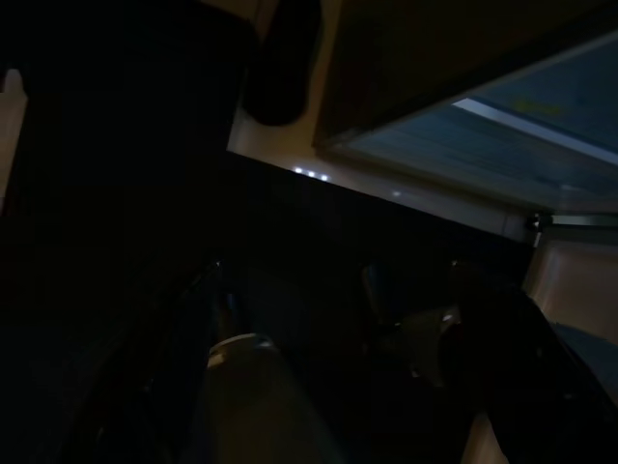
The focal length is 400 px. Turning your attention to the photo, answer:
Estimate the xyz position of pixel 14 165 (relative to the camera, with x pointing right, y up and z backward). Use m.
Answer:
(-0.456, 0.100, -0.597)

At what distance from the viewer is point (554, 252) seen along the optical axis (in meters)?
0.807

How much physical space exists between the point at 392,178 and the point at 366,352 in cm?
34.0

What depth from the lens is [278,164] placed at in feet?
2.345

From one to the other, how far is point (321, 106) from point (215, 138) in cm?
19.7

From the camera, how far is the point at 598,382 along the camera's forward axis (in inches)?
2.68

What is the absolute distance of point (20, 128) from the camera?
595mm

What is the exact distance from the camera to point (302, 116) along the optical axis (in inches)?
28.31

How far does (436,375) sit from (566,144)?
0.280 meters

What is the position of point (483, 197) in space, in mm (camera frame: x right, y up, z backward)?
(358, 71, -825)

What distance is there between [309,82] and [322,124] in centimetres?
8.9

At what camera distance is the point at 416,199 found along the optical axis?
0.788 meters

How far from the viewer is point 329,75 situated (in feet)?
2.277

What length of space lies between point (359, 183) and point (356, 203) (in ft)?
0.129

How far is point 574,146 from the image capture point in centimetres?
41.8

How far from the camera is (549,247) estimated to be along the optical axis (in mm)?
818

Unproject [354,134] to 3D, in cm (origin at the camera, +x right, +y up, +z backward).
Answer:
(5.9, 13.5, -55.1)
